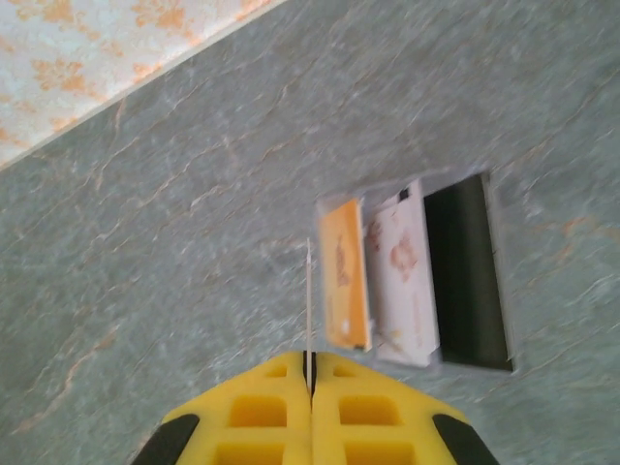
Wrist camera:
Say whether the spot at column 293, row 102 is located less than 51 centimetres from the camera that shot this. yes
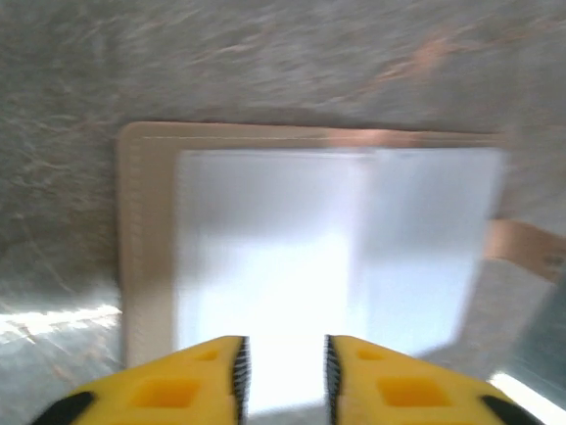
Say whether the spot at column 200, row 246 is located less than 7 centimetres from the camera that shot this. no
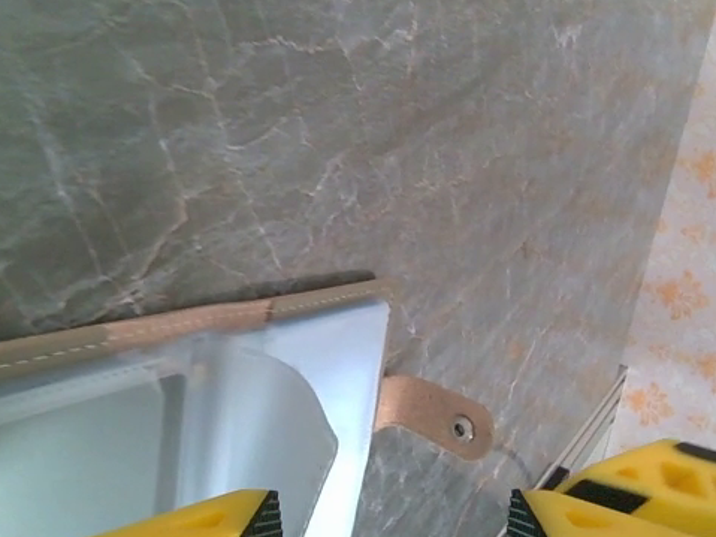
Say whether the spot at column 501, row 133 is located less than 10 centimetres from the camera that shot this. no
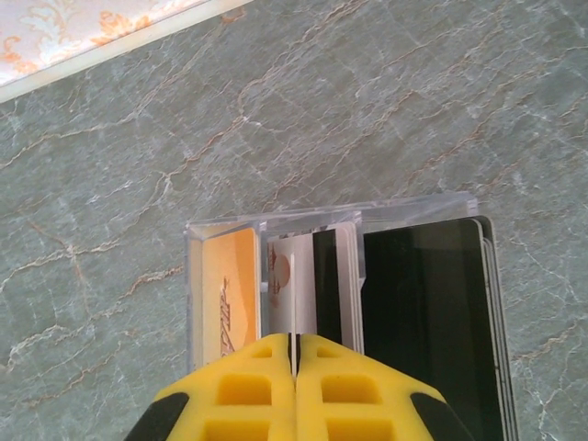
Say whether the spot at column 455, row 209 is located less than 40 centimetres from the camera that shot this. yes
